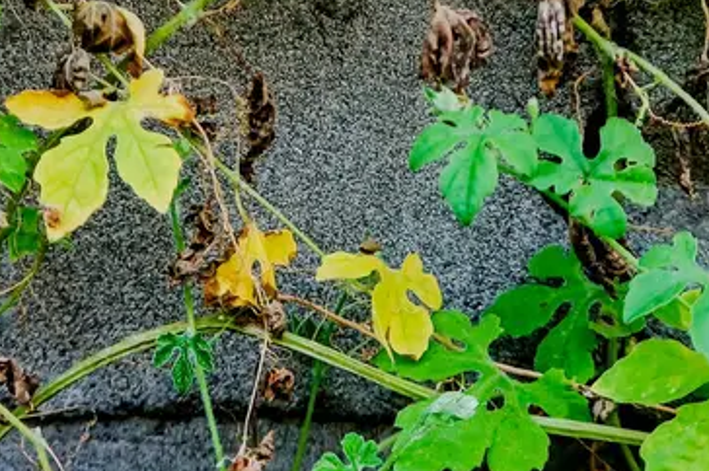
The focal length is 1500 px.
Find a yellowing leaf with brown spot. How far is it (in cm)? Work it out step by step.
Location: (90, 146)
Edge pixels: (34, 174), (193, 117)
Size in the image = sqrt((193 - 34)^2 + (174 - 117)^2) = 169 px
Physical size ≈ 6.5 cm
Distance = focal length * physical size / size in the image = 1500 * 6.5 / 169 = 57.7 cm
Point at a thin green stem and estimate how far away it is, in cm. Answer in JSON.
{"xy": [199, 368], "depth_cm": 62.1}
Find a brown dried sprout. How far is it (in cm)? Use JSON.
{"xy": [554, 8], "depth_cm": 57.6}
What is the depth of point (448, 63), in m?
0.60
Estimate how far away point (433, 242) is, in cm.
69.0
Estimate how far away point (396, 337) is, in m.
0.62
